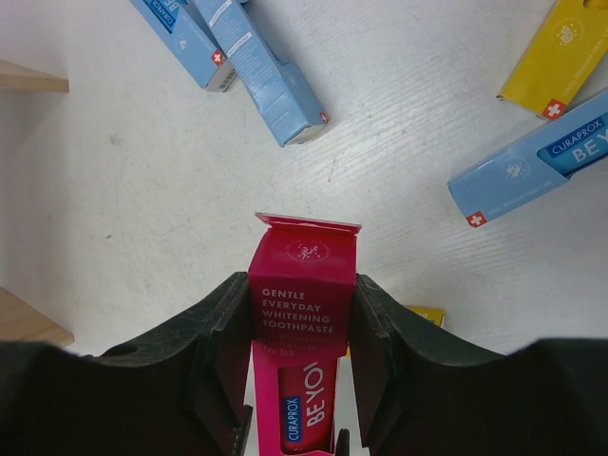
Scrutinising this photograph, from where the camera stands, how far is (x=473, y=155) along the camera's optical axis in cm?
27.0

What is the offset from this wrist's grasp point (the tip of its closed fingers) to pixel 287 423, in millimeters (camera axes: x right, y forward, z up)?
(-3, 5, -63)

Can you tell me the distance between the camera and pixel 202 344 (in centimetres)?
7.9

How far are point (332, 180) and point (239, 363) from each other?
23.0cm

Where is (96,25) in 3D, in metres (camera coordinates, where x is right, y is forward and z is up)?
(-0.224, 0.403, 0.220)

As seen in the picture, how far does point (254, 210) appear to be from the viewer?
1.213 feet

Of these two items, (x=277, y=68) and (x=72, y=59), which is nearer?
(x=277, y=68)

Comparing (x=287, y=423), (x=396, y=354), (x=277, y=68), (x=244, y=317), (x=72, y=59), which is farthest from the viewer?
(x=72, y=59)

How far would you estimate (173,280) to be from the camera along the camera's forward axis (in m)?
0.448

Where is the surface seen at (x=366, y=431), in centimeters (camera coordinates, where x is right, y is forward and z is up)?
(1.8, 10.4, -5.7)

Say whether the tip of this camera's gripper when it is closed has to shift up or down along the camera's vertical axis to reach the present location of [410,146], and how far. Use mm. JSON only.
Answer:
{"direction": "up", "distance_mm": 81}

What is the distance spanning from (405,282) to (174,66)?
303 millimetres

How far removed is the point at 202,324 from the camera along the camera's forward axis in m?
0.090

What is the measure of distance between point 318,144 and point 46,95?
383mm

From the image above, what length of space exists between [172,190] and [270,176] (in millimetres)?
129

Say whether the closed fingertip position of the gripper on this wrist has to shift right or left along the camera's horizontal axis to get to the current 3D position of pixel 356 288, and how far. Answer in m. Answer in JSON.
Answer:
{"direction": "right", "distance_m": 0.021}

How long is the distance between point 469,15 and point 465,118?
0.221 feet

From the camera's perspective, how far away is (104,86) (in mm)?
420

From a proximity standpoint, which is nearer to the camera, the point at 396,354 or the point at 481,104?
the point at 396,354

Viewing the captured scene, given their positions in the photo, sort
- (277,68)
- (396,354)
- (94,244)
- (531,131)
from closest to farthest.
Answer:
(396,354), (531,131), (277,68), (94,244)

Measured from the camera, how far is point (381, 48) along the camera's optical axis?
280 millimetres

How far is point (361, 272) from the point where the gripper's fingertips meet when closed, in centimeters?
19.4

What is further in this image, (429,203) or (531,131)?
(429,203)

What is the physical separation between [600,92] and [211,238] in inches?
13.50

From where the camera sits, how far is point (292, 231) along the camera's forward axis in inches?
5.42

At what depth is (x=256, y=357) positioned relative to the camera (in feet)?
0.446

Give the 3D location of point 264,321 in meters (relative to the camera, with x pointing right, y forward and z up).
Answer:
(-0.013, 0.127, -0.032)
